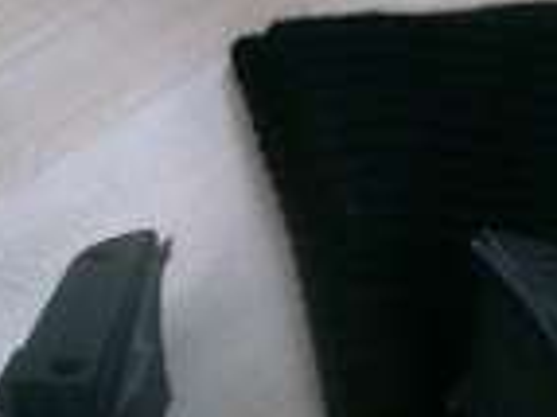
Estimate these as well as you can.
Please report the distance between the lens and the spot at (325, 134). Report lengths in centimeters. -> About 11.2 cm
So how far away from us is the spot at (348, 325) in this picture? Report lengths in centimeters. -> About 10.6 cm
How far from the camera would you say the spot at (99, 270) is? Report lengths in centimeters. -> About 9.0 cm
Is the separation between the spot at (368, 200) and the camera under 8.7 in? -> Yes
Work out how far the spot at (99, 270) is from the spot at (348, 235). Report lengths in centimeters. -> About 3.2 cm
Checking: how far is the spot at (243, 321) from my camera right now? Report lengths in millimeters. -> About 125 mm
